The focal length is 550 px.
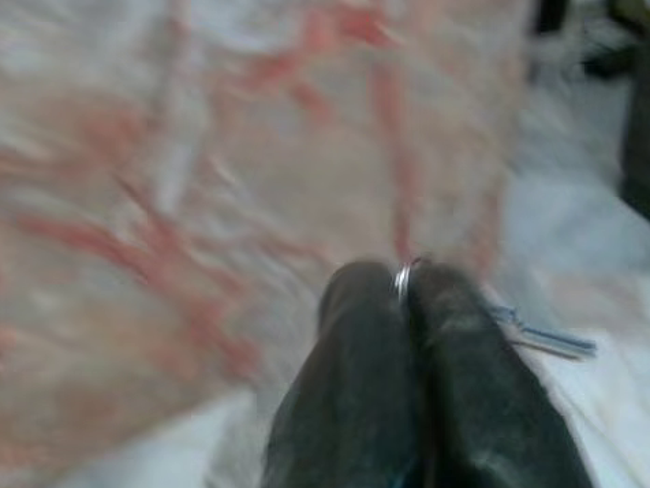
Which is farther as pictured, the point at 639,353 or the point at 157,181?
the point at 639,353

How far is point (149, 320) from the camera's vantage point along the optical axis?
1.703 ft

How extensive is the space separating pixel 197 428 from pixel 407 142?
586 mm

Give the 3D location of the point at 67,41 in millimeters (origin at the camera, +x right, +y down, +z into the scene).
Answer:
(-161, -127, 358)

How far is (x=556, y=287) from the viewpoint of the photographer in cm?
98.3

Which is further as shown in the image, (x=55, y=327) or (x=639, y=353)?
(x=639, y=353)

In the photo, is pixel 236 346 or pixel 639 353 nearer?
pixel 236 346

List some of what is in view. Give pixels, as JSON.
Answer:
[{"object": "keys", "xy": [544, 338]}, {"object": "thin metal key ring", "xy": [402, 274]}]

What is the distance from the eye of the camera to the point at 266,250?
53.5 centimetres

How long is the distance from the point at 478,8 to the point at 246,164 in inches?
9.75

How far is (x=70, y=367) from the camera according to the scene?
1.672 feet

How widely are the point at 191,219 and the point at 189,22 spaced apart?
0.161 m

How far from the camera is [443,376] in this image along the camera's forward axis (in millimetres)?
62

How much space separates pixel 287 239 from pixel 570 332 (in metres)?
0.618

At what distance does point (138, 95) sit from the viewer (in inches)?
15.62

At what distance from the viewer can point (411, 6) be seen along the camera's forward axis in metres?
0.450

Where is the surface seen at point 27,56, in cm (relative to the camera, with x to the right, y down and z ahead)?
(-18.3, -11.5, 35.4)

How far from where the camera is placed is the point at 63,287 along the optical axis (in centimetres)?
45.9
